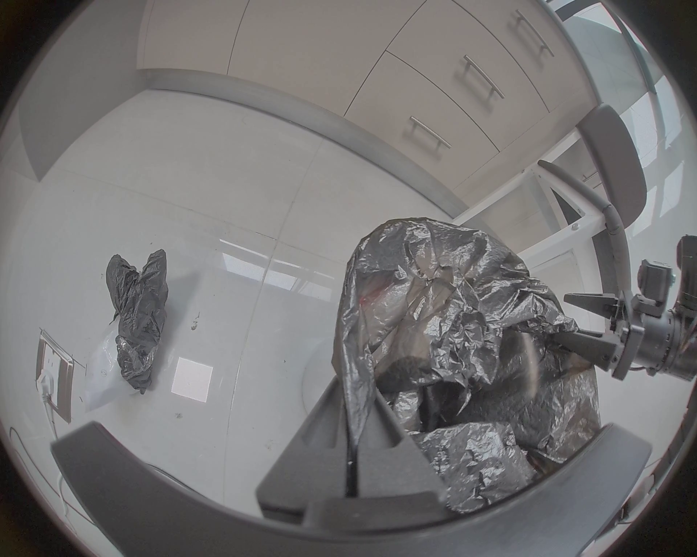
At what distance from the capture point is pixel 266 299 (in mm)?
289

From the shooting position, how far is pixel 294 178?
411 mm

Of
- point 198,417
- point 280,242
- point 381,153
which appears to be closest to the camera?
point 198,417

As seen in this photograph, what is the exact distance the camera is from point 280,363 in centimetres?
26.3

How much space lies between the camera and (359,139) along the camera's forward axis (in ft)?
1.737

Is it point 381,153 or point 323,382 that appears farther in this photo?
point 381,153

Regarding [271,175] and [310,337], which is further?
[271,175]

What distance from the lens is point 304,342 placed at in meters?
0.293

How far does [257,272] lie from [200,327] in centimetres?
12.6

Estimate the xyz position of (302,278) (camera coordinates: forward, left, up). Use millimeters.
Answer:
(334, 81, 1)

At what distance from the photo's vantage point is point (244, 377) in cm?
23.1

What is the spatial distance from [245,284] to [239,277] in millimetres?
16

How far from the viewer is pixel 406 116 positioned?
40.9 centimetres

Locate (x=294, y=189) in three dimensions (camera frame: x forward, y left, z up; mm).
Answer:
(400, 123, 208)

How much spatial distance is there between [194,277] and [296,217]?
22.6cm

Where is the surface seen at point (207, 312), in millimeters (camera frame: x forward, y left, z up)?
(238, 208, -50)

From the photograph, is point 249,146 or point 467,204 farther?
point 467,204

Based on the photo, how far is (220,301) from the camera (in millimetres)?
252

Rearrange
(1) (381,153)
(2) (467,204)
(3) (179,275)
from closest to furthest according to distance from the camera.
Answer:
(3) (179,275), (1) (381,153), (2) (467,204)

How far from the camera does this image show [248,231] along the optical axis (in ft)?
1.028

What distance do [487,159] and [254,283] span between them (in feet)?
2.456

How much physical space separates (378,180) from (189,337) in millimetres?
649

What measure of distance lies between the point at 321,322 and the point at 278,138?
517 mm
